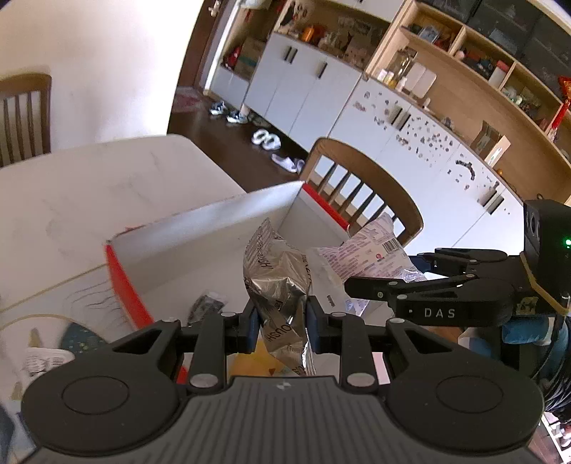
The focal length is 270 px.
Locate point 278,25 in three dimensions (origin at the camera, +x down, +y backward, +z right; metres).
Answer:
(-1.956, -1.889, -0.062)

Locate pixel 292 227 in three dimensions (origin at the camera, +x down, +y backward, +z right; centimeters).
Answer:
(-1.7, -41.7, 1.1)

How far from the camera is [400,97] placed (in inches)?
56.26

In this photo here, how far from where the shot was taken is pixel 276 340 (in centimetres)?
12.7

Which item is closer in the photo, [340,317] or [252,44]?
[340,317]

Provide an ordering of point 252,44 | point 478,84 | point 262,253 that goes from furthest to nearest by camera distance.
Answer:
1. point 252,44
2. point 478,84
3. point 262,253

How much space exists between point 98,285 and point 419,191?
1.80 m

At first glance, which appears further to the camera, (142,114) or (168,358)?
(142,114)

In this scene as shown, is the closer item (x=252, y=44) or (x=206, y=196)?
(x=206, y=196)

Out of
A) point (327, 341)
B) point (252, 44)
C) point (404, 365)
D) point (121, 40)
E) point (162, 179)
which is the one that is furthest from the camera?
point (252, 44)

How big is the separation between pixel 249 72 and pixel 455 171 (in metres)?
2.13

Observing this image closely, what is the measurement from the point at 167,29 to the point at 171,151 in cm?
58.9

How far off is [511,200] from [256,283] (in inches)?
70.44

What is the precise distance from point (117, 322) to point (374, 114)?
179.9 centimetres

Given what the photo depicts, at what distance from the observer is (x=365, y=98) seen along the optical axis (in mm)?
1566

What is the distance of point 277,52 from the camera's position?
73.66 inches

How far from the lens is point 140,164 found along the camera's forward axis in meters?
0.42

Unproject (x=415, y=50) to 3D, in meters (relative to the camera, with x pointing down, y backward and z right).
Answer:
(-1.372, -1.422, 0.948)

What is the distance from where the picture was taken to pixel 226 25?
202.3cm

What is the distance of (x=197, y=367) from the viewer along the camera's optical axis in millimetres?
65

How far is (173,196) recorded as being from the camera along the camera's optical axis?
1.321 ft

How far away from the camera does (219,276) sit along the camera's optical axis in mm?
339

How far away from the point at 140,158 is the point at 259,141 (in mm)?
2085
